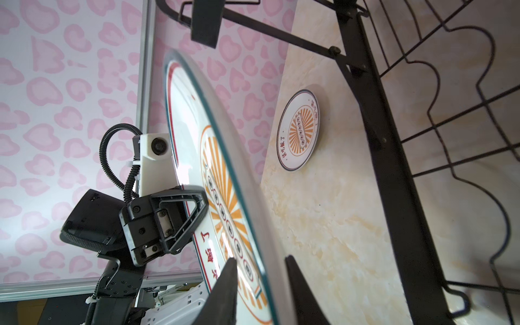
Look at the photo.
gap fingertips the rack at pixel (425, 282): 15.8 cm
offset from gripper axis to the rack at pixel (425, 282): right by 14.0 cm; down by 6.4 cm
